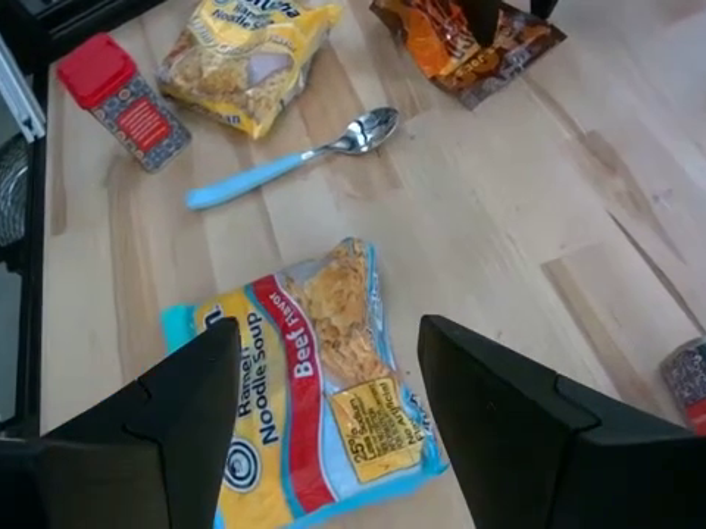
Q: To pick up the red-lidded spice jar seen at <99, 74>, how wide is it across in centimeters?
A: ~3.9 cm
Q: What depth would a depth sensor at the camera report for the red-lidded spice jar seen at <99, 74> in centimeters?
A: ~31.7 cm
